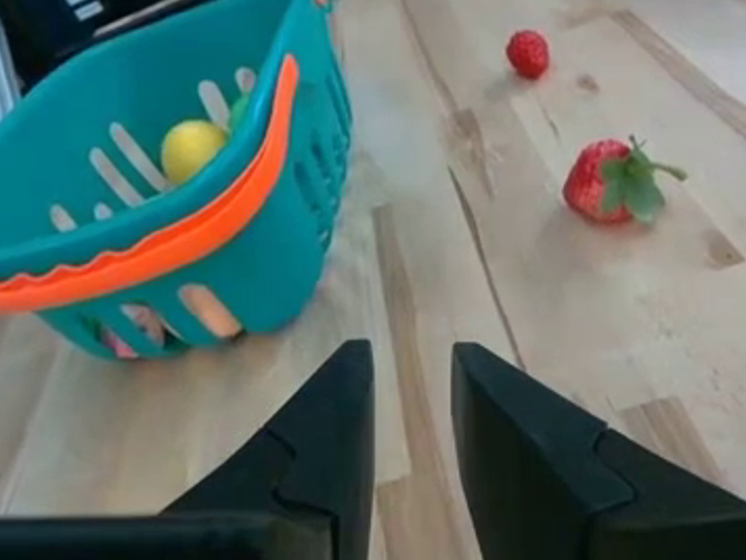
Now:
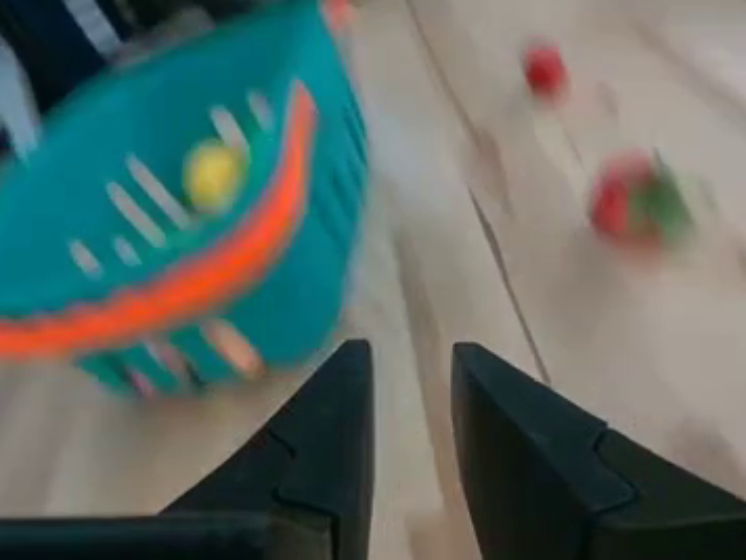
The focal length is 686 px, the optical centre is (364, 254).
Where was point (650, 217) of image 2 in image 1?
[624, 199]
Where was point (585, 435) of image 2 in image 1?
on the gripper
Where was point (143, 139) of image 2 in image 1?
[125, 105]
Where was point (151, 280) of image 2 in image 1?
[130, 243]
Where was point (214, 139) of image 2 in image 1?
[198, 108]
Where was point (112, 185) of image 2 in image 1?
[94, 151]
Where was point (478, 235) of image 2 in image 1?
[456, 212]
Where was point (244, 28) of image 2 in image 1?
[230, 0]
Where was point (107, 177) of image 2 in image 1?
[89, 142]
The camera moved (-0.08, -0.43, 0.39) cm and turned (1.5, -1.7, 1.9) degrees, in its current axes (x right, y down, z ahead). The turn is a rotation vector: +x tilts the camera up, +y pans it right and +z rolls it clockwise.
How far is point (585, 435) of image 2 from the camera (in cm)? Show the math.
In image 1: it moves with the camera, so can't triangulate
Estimated depth ≈ 7.4 cm
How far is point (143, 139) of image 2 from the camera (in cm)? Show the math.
In image 1: (125, 105)
Lens distortion: small
With the camera's turn undone = (125, 105) rotated by (-1.5, 1.7, -1.9) degrees = (144, 133)
Disparity in y = 133 - 139 = -6 px, too small to triangulate
Estimated depth ≈ 43.0 cm
